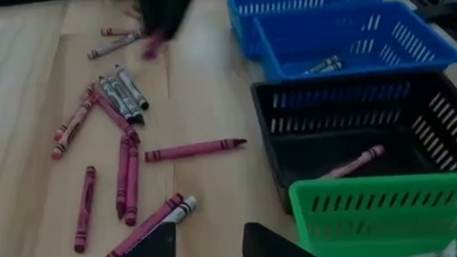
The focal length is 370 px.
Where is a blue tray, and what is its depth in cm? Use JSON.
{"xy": [374, 34], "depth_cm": 38.7}
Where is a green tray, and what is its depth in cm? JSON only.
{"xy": [371, 220], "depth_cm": 24.7}
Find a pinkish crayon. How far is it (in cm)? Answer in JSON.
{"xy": [201, 148], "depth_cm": 32.7}
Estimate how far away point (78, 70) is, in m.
0.435
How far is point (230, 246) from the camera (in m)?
0.267
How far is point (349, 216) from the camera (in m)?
0.245
